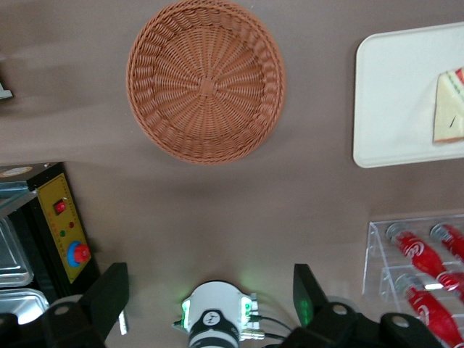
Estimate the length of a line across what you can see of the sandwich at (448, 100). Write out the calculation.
Actual size ~ 14.5 cm
Edges: (448, 72), (448, 142)
Apparent size = 142 - 72 = 70 px
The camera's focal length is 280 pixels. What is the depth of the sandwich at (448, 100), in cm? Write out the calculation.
Depth = focal length * actual size / apparent size = 280 * 14.5 / 70 = 58.0 cm
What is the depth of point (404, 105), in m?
0.572
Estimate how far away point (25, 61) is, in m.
0.549
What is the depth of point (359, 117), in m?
0.581
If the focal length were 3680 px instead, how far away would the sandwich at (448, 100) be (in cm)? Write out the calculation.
Depth = focal length * actual size / apparent size = 3680 * 14.5 / 70 = 762.3 cm
